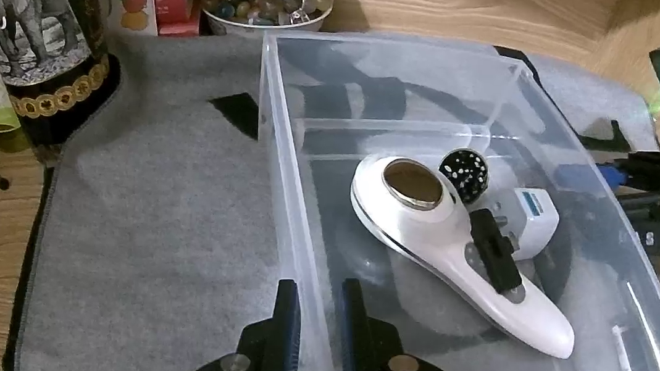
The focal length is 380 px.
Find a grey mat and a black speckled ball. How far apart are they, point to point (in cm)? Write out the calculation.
Grey mat: at (162, 229), depth ~ 18.3 cm
Black speckled ball: at (465, 169), depth ~ 20.7 cm
Offset across the image ~ 16.7 cm
Depth offset = 20.7 - 18.3 = 2.4 cm
Total distance = sqrt(offset across the image**2 + depth offset**2) = sqrt(16.7**2 + 2.4**2) = 16.9 cm
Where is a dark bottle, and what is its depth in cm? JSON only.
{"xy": [33, 1], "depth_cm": 12.0}
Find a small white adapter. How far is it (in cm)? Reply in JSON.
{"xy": [530, 212], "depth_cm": 17.7}
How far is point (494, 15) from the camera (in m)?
0.378
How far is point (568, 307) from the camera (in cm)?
17.9
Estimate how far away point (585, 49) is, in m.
0.420
